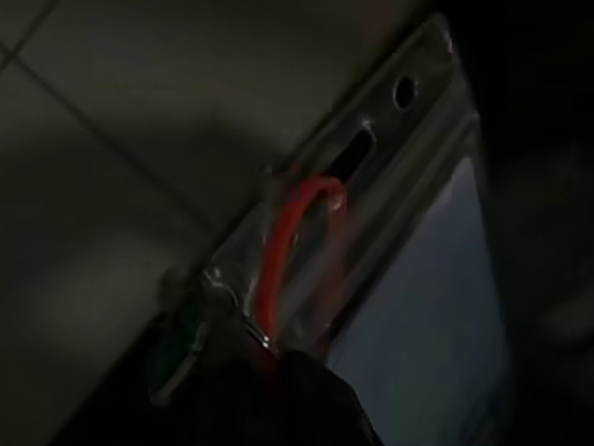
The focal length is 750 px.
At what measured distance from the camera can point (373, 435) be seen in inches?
3.41

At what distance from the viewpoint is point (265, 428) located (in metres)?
0.083

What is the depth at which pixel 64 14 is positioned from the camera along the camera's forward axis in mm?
601

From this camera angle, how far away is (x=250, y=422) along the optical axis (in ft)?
0.274

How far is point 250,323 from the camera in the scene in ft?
0.354

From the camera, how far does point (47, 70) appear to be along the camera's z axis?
0.609m

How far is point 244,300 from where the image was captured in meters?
0.112
